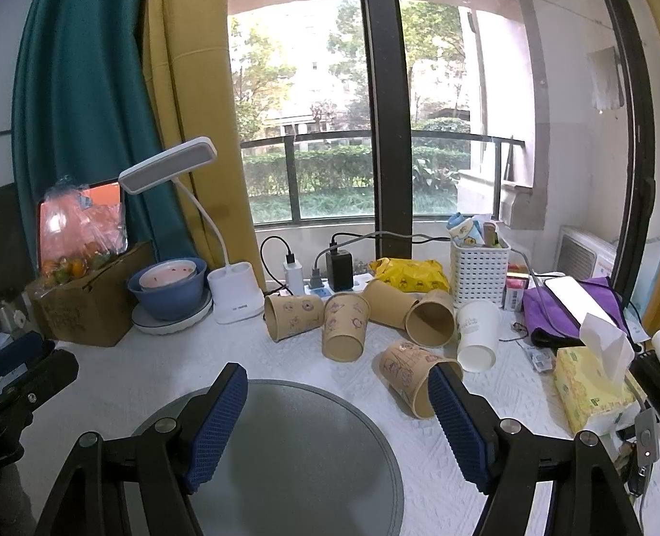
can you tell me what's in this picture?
a robot's two grippers reach over a cluttered white-covered table by a window, with a round grey mat, several tipped-over paper cups, a white desk lamp, a tissue pack and a small white basket.

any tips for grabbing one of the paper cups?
grip it gently around the sides so the thin paper doesn't get crushed.

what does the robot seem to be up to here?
it looks like it's about to pick up or tidy the scattered paper cups.

Tell me how far into the scene the grey disc located at x=293, y=476 sits, measured from the camera. Answer in m. Round it. Leave out the unit.
0.22

If I'm looking through this camera, how far away is the white cup located at x=476, y=334, in m? Round it. Leave out the unit.
0.32

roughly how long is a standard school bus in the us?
around 35 to 40 feet

How far is the white cup located at x=476, y=334 from pixel x=111, y=297, in m? Round it. Leave out the unit.
0.59

